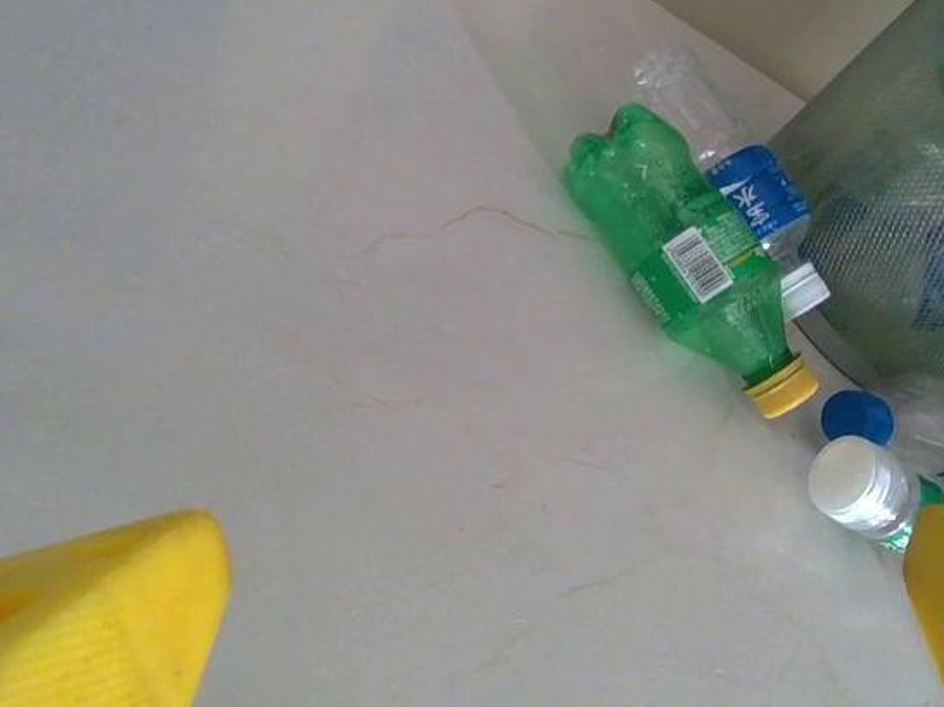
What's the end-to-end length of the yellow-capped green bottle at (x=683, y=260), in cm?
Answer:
15.4 centimetres.
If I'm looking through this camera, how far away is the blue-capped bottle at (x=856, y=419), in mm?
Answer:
332 millimetres.
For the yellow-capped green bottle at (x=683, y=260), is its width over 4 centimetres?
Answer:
Yep.
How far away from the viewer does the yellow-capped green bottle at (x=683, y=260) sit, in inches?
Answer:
11.9 inches.
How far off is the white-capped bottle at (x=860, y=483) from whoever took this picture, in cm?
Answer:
30.0 centimetres.
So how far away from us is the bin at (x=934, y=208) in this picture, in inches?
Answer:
13.4 inches.
